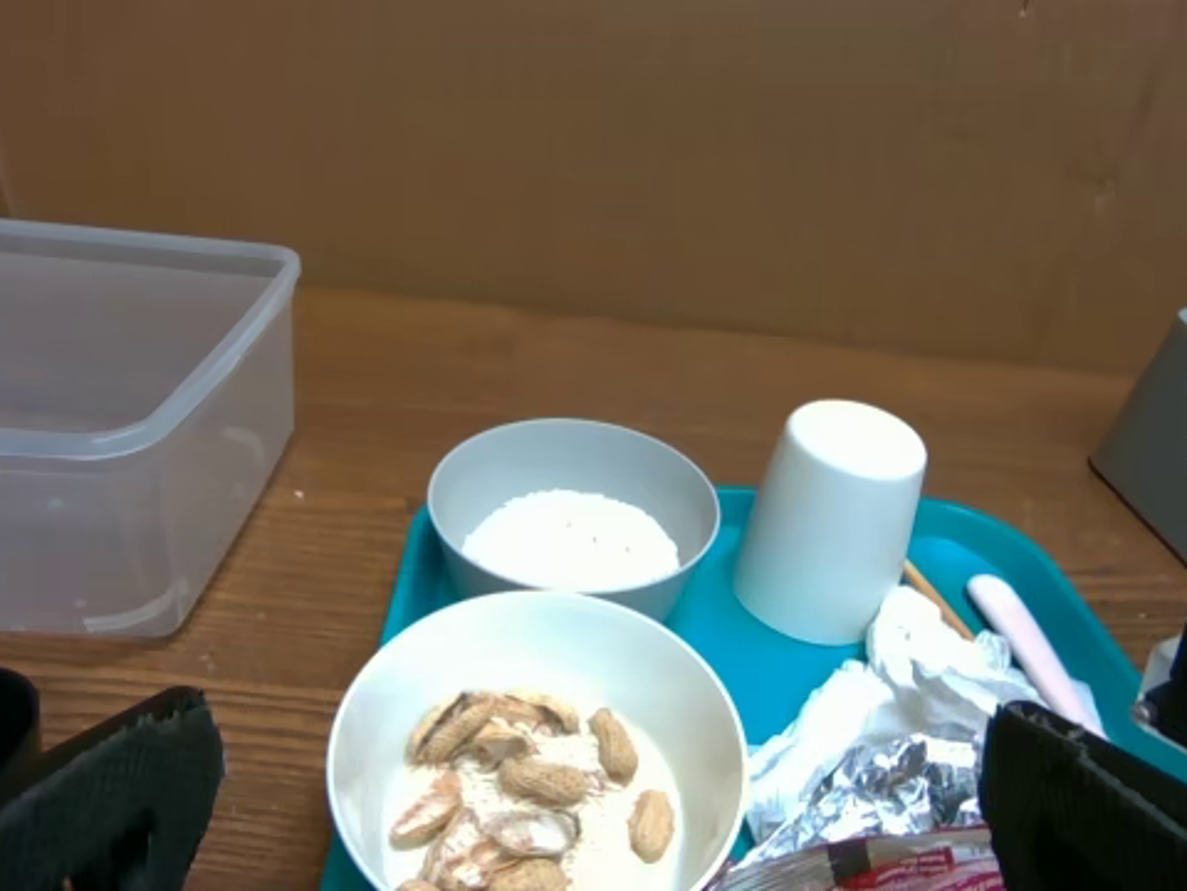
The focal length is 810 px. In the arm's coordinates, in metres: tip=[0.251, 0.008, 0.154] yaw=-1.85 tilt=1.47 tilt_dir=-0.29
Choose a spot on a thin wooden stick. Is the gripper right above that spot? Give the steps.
Thin wooden stick: at (923, 585)
Spot straight below the gripper: below the picture
Gap right in the picture: about 0.160 m
Gap up in the picture: about 0.207 m
Picture right, in the arm's axes = (cos(yaw), sin(yaw)) = (cos(-1.85), sin(-1.85)) = (-0.276, -0.961)
Picture up, in the arm's axes = (-sin(yaw), cos(yaw)) = (0.961, -0.276)
Move = gap right * picture right + gap up * picture up = 0.160 * (-0.276, -0.961) + 0.207 * (0.961, -0.276) = (0.155, -0.211) m
Target = tip + move = (0.251, 0.008) + (0.155, -0.211) = (0.406, -0.203) m
Distance to move = sqrt(0.155^2 + (-0.211)^2) = 0.262 m
Lined up (within 0.02 m)? 0.262 >= 0.02, so no
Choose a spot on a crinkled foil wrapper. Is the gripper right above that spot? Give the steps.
Crinkled foil wrapper: at (901, 790)
Spot straight below the gripper: below the picture
Gap right in the picture: about 0.110 m
Gap up in the picture: about 0.092 m
Picture right, in the arm's axes = (cos(yaw), sin(yaw)) = (cos(-1.85), sin(-1.85)) = (-0.276, -0.961)
Picture up, in the arm's axes = (-sin(yaw), cos(yaw)) = (0.961, -0.276)
Move = gap right * picture right + gap up * picture up = 0.110 * (-0.276, -0.961) + 0.092 * (0.961, -0.276) = (0.058, -0.131) m
Target = tip + move = (0.251, 0.008) + (0.058, -0.131) = (0.309, -0.123) m
Distance to move = sqrt(0.058^2 + (-0.131)^2) = 0.143 m
Lined up (within 0.02 m)? 0.143 >= 0.02, so no
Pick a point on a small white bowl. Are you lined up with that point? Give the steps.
Small white bowl: at (547, 642)
Spot straight below the gripper: below the picture
Gap right in the picture: about -0.004 m
Gap up in the picture: about 0.141 m
Picture right, in the arm's axes = (cos(yaw), sin(yaw)) = (cos(-1.85), sin(-1.85)) = (-0.276, -0.961)
Picture up, in the arm's axes = (-sin(yaw), cos(yaw)) = (0.961, -0.276)
Move = gap right * picture right + gap up * picture up = -0.004 * (-0.276, -0.961) + 0.141 * (0.961, -0.276) = (0.137, -0.035) m
Target = tip + move = (0.251, 0.008) + (0.137, -0.035) = (0.388, -0.027) m
Distance to move = sqrt(0.137^2 + (-0.035)^2) = 0.141 m
Lined up (within 0.02 m)? 0.141 >= 0.02, so no
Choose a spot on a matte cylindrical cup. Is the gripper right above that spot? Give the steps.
Matte cylindrical cup: at (817, 572)
Spot straight below the gripper: below the picture
Gap right in the picture: about 0.103 m
Gap up in the picture: about 0.186 m
Picture right, in the arm's axes = (cos(yaw), sin(yaw)) = (cos(-1.85), sin(-1.85)) = (-0.276, -0.961)
Picture up, in the arm's axes = (-sin(yaw), cos(yaw)) = (0.961, -0.276)
Move = gap right * picture right + gap up * picture up = 0.103 * (-0.276, -0.961) + 0.186 * (0.961, -0.276) = (0.150, -0.150) m
Target = tip + move = (0.251, 0.008) + (0.150, -0.150) = (0.401, -0.142) m
Distance to move = sqrt(0.150^2 + (-0.150)^2) = 0.212 m
Lined up (within 0.02 m)? 0.212 >= 0.02, so no
